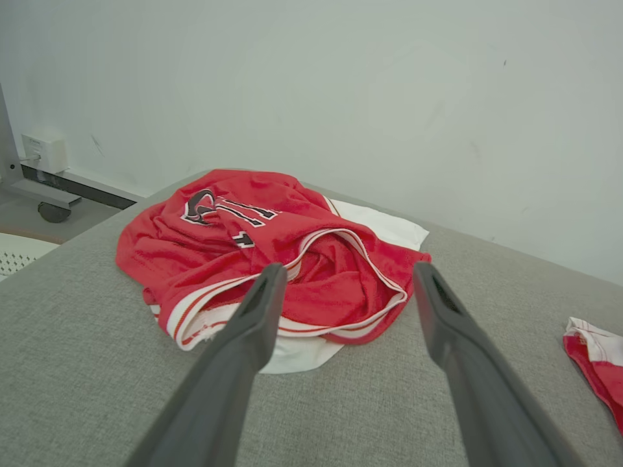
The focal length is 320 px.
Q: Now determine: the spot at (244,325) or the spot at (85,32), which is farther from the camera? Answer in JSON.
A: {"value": "spot at (85,32)"}
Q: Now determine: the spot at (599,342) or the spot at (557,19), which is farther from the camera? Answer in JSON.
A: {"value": "spot at (557,19)"}
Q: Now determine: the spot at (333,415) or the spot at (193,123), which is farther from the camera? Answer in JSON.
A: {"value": "spot at (193,123)"}
